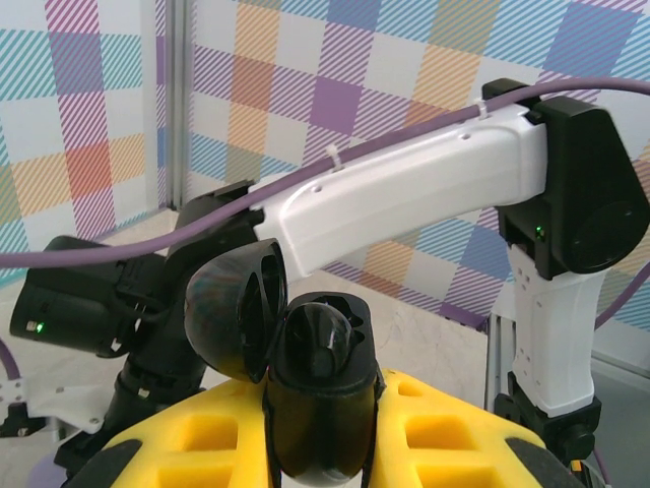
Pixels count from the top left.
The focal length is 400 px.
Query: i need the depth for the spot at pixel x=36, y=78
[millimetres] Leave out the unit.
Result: 573
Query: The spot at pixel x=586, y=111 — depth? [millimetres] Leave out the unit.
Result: 210
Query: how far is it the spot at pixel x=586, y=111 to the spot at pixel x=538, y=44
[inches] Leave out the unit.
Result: 18.4
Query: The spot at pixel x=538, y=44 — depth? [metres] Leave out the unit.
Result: 0.579
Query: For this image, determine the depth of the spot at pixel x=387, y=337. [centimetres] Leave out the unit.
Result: 66.0
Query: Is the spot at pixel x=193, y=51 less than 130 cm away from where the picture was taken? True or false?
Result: true
